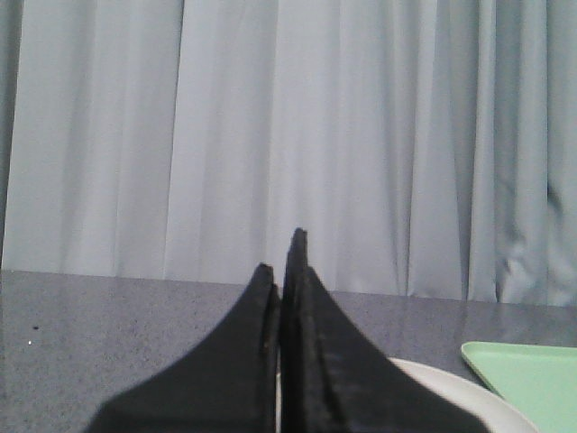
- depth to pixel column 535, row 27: 77.4 centimeters
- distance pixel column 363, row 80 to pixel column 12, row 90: 62.1 centimeters
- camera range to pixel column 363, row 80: 78.1 centimeters
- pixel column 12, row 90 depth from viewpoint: 78.8 centimeters
